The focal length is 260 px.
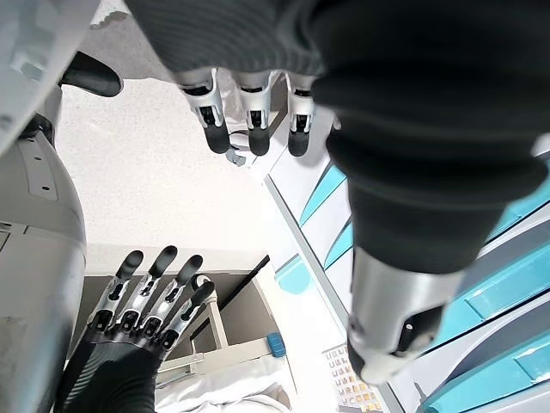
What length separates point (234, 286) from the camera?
5.303 feet

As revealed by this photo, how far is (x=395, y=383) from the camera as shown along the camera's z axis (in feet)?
1.322
